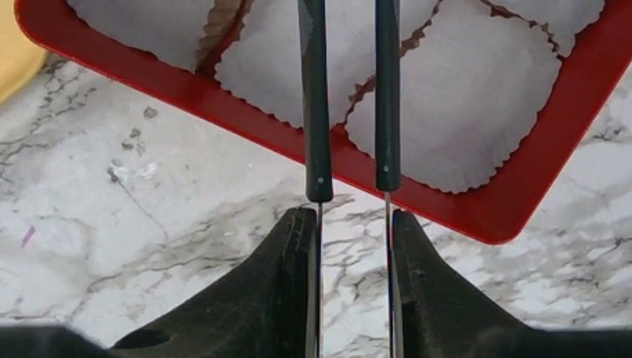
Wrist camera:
Euclidean distance the point at <582, 25> to the red box at <202, 97> = 160 mm
the red box at <202, 97> distance from lens = 225 mm
the point at <582, 25> depth (from camera) = 243 mm
